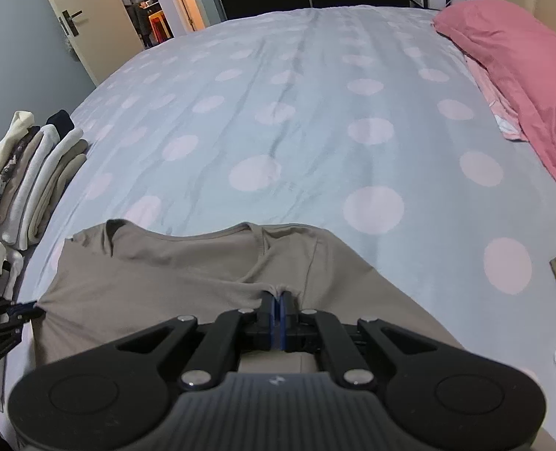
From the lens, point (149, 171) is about 44.3 cm away.
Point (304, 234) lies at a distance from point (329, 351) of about 23.0 cm.
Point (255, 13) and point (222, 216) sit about 231.1 cm from each other.
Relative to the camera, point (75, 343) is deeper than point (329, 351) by 20.2 cm.
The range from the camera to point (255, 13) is 181.5 cm.
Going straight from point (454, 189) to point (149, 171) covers 47.3 cm.
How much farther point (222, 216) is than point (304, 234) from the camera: 5.1 cm.
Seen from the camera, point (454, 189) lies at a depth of 29.6 cm.
